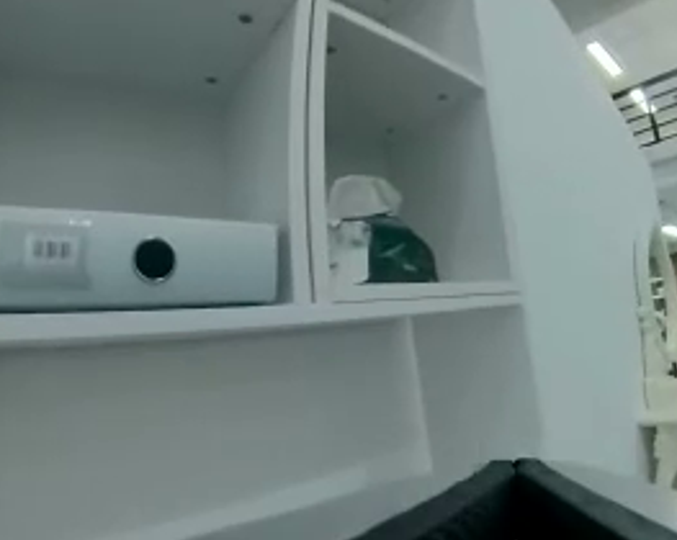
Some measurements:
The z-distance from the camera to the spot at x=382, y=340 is 646 millimetres.
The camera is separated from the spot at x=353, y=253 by 382 millimetres.
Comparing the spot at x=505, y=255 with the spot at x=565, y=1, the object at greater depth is the spot at x=565, y=1.
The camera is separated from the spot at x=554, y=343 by 869 millimetres.
